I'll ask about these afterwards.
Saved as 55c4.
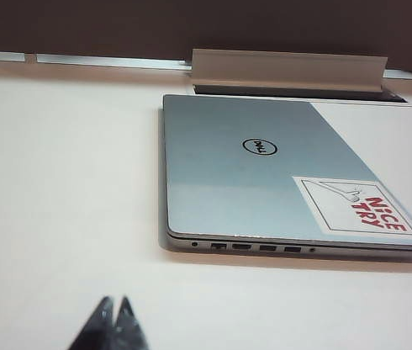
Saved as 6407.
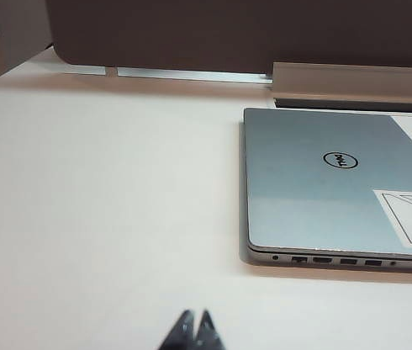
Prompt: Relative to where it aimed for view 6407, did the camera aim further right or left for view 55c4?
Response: Right.

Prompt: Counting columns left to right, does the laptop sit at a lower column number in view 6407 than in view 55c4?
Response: No.

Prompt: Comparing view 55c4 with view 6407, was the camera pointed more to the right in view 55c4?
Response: Yes.

